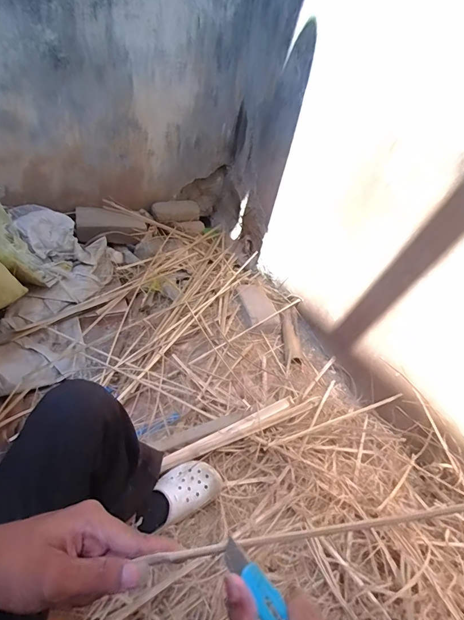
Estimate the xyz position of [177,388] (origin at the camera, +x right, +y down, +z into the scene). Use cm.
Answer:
(-16.2, 22.9, 104.1)

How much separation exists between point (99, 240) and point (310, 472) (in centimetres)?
105.4

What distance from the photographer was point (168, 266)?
138.1cm

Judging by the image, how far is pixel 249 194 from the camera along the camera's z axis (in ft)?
4.978

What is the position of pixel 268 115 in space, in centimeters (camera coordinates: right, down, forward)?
(12.2, -67.1, 127.1)

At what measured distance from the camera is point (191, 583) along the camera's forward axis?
68.0 centimetres

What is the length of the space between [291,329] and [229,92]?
0.917 m

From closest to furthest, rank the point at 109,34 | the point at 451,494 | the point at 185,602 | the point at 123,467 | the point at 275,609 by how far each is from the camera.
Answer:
the point at 275,609 < the point at 123,467 < the point at 185,602 < the point at 451,494 < the point at 109,34

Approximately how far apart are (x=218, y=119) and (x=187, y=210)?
1.246ft

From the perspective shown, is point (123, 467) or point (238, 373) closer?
point (123, 467)

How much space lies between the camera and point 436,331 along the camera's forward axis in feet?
2.869

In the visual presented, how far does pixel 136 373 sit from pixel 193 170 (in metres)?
0.954

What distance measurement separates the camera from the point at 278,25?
1128mm

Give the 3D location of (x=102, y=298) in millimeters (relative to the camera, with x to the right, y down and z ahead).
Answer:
(-439, -39, 1184)

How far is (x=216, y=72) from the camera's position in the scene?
131.3 centimetres

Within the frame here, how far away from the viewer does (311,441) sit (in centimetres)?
93.4

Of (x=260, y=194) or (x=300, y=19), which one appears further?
(x=260, y=194)

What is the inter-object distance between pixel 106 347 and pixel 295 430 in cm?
61.7

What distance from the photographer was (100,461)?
0.471m

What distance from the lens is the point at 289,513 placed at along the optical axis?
2.638ft

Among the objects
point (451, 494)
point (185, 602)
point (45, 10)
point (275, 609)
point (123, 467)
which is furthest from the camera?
point (45, 10)

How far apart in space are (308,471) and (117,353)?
63.6cm

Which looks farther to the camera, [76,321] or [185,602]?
[76,321]
